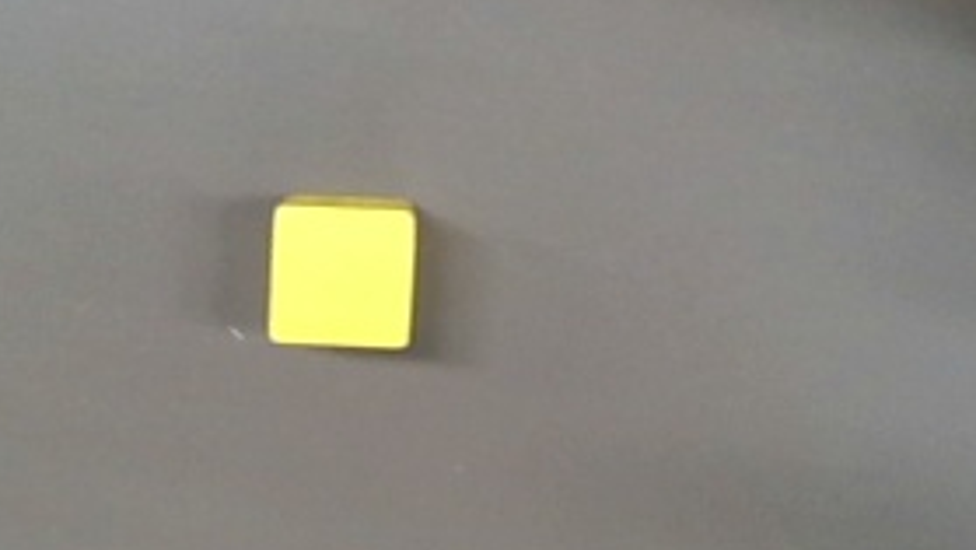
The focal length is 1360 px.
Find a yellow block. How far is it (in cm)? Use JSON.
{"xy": [341, 260], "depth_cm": 45.9}
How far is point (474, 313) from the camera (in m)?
0.526
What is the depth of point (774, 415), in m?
0.526
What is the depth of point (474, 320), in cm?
52.6
